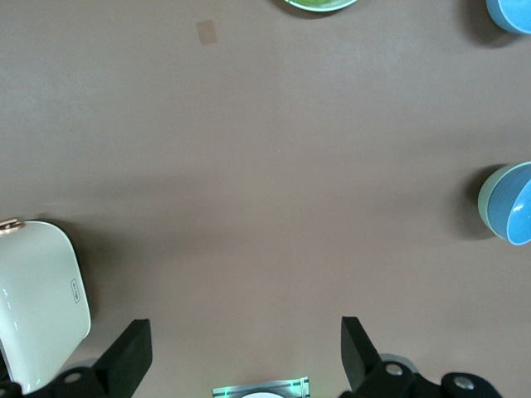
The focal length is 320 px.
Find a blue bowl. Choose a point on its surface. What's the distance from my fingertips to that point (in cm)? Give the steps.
Where the fingertips would meet: at (247, 324), depth: about 16.4 cm
Blue bowl: at (509, 199), depth: about 46.5 cm
Forward = object depth - fingertip depth = 46.5 - 16.4 = 30.1 cm
Right of the fingertips: about 36.3 cm
Down from the fingertips: about -6.7 cm
Total distance = sqrt(forward^2 + right^2 + down^2) = sqrt(30.1^2 + 36.3^2 + (-6.7)^2) = 47.6 cm
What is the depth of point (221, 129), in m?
0.500
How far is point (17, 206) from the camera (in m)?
0.514
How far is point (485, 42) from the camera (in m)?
0.486
